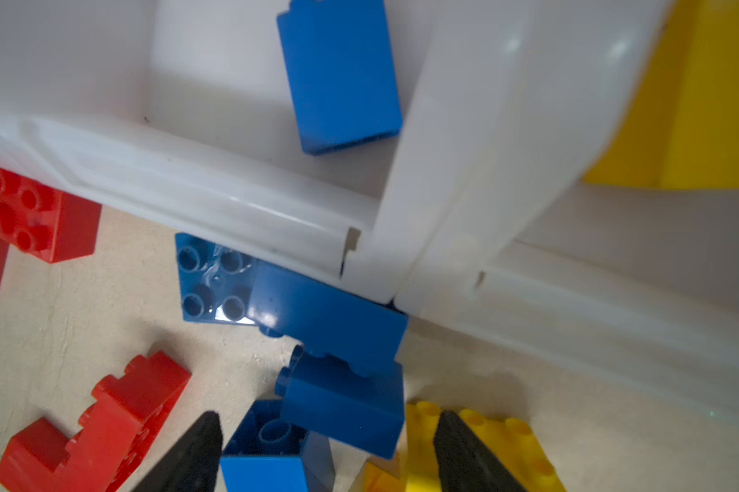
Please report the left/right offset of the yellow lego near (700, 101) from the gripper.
right 8.2 centimeters
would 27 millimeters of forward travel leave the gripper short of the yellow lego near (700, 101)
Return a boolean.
false
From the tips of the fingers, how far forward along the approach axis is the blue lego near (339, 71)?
4.6 centimeters
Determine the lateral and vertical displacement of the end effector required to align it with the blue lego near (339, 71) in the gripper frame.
right 0.5 centimeters and up 9.1 centimeters
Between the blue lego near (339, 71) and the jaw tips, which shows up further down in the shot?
the jaw tips
